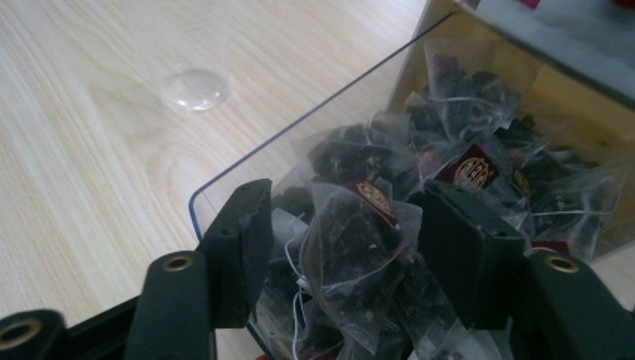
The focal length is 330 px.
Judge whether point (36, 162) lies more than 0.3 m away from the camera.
no
